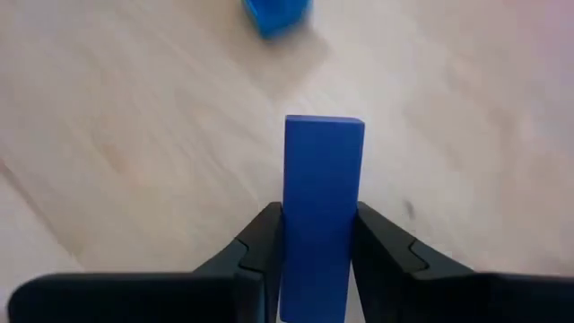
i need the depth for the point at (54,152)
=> ~6.6in.
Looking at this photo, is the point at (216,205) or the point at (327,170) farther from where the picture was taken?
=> The point at (216,205).
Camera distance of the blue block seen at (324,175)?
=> ~3.6in.
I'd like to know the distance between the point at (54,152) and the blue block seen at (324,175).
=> ~6.6in.
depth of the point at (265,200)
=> ~6.3in.
